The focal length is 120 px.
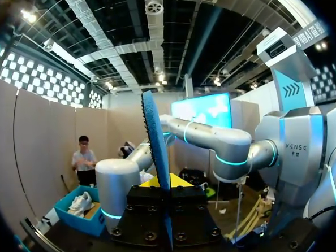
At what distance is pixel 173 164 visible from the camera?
2.318 meters

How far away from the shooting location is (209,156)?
2150 mm

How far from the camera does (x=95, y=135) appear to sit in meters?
2.390

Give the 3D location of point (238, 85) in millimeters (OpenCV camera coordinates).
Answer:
(4257, -2444, 5984)

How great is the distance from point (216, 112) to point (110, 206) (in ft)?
5.694

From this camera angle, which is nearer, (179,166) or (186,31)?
(179,166)

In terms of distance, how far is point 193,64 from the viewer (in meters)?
4.934

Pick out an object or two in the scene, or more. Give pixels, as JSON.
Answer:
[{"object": "insole", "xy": [155, 142]}]

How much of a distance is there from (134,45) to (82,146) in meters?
3.888

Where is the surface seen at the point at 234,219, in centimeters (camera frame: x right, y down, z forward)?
(98.0, 135.5, 114.5)

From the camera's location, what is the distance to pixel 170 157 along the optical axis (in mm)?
2349

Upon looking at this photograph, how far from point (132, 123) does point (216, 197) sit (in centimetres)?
231.5

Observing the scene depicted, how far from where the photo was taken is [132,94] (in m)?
7.170

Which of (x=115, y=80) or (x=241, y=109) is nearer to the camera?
(x=241, y=109)

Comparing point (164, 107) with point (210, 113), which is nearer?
point (210, 113)

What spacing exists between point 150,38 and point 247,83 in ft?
20.308

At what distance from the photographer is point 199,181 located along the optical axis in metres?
1.630

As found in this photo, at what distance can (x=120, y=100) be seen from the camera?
23.453 feet
